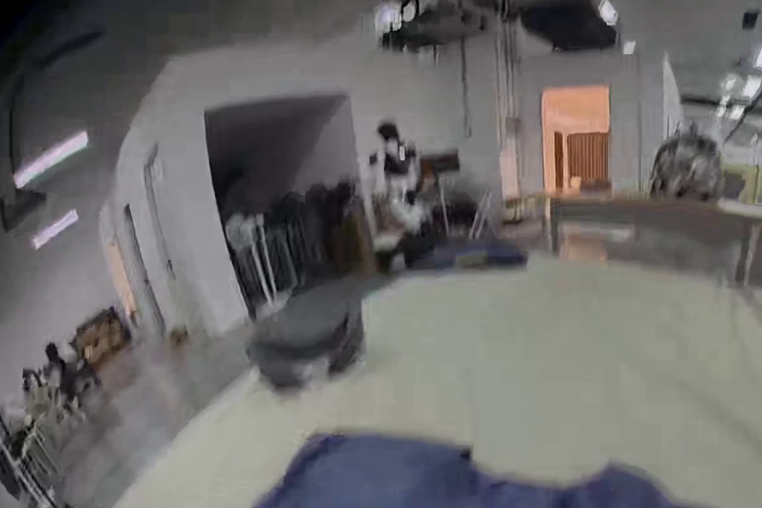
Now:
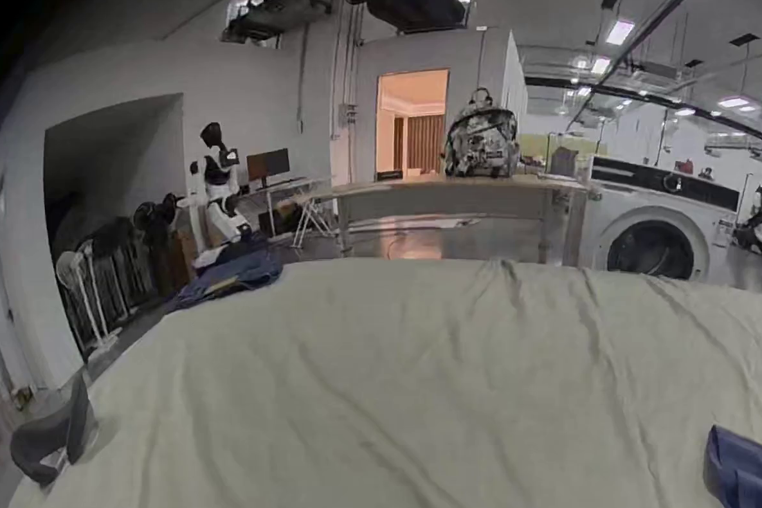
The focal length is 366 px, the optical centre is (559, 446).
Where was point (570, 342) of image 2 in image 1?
out of view
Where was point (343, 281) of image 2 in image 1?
[600, 278]
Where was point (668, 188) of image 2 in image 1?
out of view
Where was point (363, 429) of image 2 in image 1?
[703, 402]
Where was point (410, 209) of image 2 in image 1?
[626, 221]
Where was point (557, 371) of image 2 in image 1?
out of view
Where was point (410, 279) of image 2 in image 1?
[664, 286]
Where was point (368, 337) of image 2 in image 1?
[663, 330]
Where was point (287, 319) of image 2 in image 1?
[567, 301]
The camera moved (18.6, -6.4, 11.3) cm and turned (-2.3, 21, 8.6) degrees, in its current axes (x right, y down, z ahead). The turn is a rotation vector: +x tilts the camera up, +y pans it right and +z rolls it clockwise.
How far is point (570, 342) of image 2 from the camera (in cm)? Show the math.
Same point in image 1: out of view, so can't triangulate
Depth ≈ 47.8 cm
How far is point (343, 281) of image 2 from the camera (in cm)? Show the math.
Same point in image 1: (600, 278)
Lens distortion: too large to triangulate
Depth ≈ 59.1 cm
